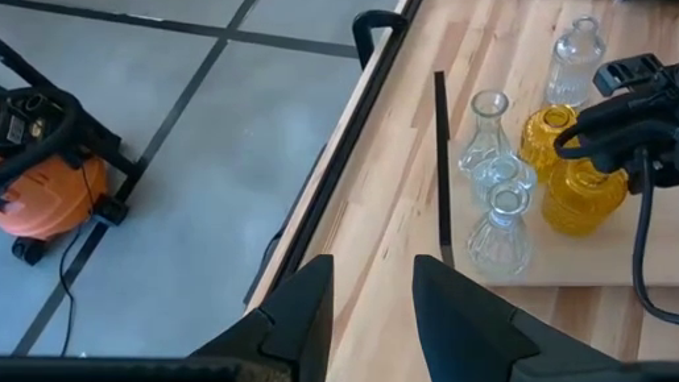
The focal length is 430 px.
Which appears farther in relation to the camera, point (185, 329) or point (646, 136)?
point (185, 329)

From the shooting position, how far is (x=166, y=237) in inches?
68.60

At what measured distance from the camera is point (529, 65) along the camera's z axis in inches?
25.99

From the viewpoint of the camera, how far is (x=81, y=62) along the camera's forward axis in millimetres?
2464

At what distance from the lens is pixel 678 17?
634 mm

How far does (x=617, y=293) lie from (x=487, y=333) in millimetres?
518

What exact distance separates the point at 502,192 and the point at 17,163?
1.663m

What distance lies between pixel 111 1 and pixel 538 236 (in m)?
3.019

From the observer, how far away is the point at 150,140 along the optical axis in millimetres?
2034

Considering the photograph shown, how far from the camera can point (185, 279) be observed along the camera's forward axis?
162.8 centimetres

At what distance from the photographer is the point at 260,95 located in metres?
1.994

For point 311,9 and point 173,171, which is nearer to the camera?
point 173,171

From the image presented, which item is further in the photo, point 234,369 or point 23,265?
point 23,265

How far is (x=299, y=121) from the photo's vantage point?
1.857m

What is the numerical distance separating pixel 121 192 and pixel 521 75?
1.762m

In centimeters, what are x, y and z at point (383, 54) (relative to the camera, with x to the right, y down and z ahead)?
(7.4, -23.1, 72.8)

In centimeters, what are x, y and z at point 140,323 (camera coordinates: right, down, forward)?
(-75.0, 50.0, 159.0)
